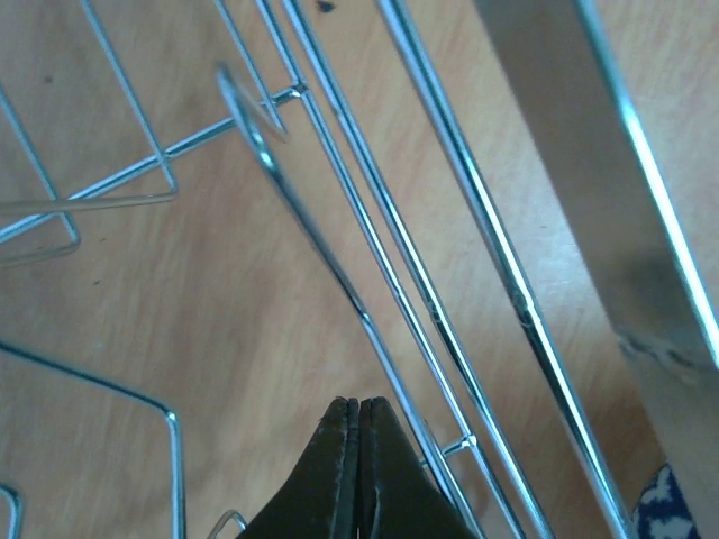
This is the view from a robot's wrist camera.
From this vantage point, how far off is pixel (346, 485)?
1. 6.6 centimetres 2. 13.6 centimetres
1. 6.6 centimetres

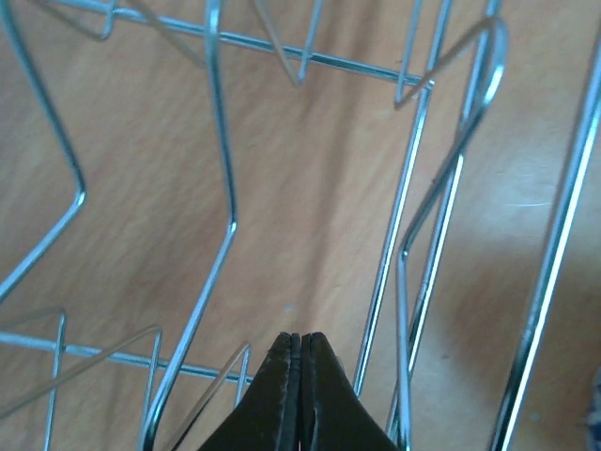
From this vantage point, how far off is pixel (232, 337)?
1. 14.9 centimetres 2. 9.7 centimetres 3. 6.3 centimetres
1. 14.9 centimetres

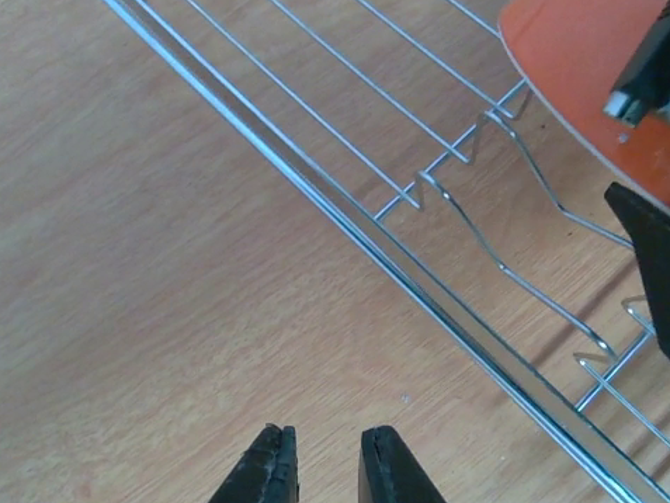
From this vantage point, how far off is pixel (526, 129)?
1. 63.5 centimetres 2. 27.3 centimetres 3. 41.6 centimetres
2. 27.3 centimetres

